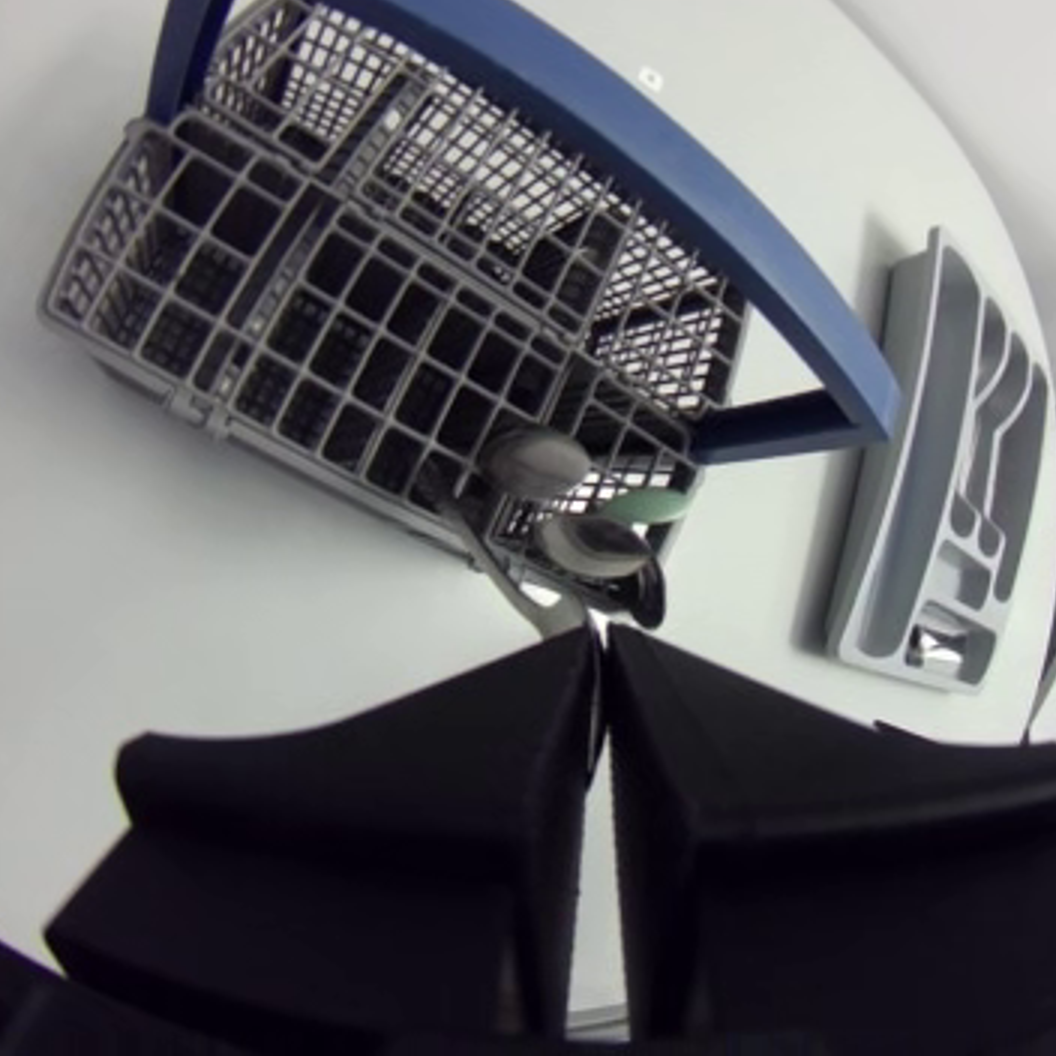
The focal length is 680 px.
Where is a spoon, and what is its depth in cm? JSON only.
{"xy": [535, 463], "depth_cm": 21.5}
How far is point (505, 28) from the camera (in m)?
0.103
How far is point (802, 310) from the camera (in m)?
0.143
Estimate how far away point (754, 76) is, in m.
0.454
